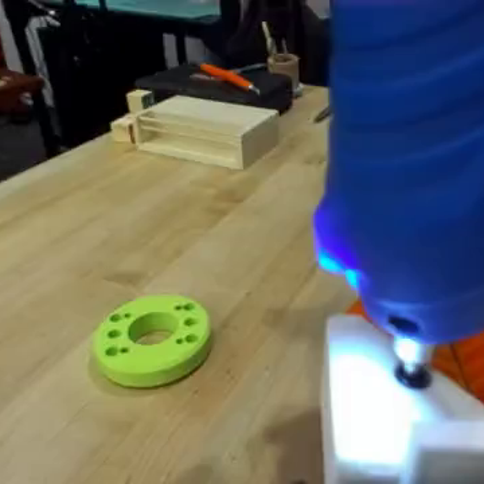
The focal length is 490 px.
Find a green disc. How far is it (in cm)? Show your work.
Position in the image: (141, 363)
Endpoints: (93, 340), (210, 340)
Size in pixels = 210 - 93 = 117 px
Physical size ≈ 8.8 cm
Distance from the camera = focal length × physical size / size in pixels = 490 × 8.8 / 117 = 36.9 cm
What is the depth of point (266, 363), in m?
0.38
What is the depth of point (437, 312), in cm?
11.1
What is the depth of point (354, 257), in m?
0.09
